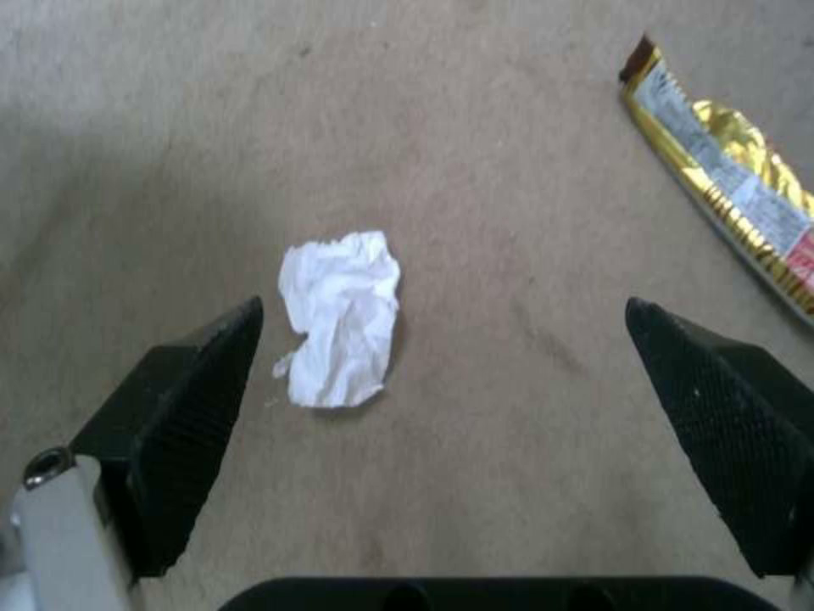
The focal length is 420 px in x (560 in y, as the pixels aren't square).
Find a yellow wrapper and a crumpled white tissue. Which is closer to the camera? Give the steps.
Yellow wrapper: at (729, 183), depth ≈ 29.9 cm
Crumpled white tissue: at (341, 318), depth ≈ 26.4 cm
Depths: 26.4 < 29.9
Answer: crumpled white tissue
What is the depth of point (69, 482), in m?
0.064
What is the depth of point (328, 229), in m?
0.316
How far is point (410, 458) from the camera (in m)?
0.270
